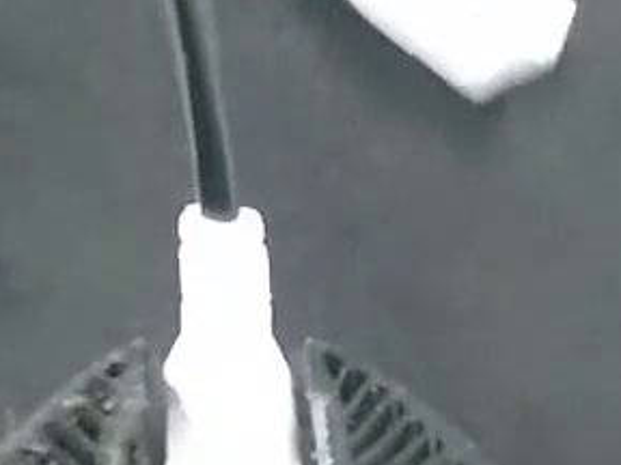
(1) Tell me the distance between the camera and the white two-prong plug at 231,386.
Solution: 120 mm or so.
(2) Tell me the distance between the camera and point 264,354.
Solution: 123 mm or so.
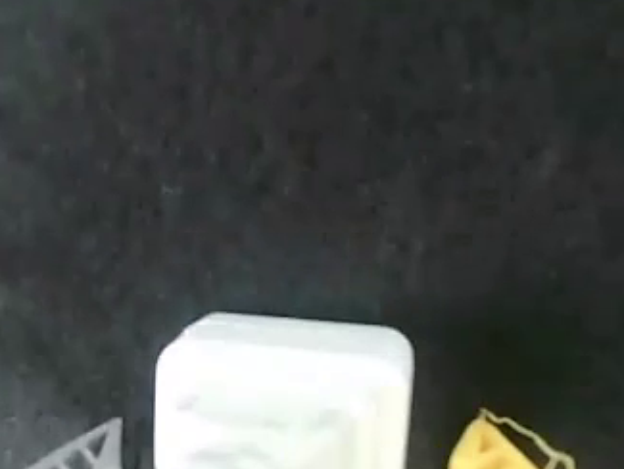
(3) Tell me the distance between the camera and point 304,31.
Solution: 117 mm or so.
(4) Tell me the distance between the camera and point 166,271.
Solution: 121 mm or so.
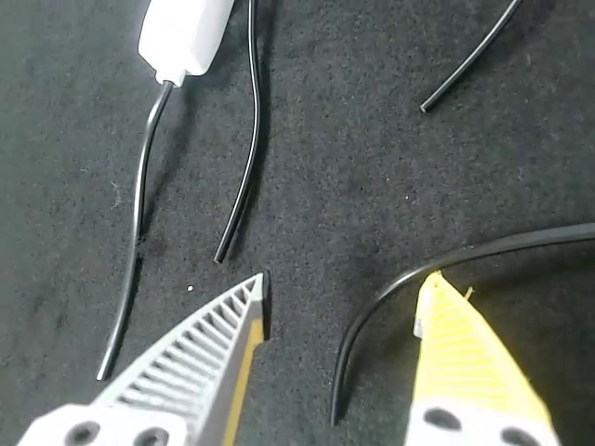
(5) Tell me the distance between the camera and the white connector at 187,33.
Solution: 175 mm or so.
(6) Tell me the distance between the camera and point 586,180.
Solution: 129 mm or so.
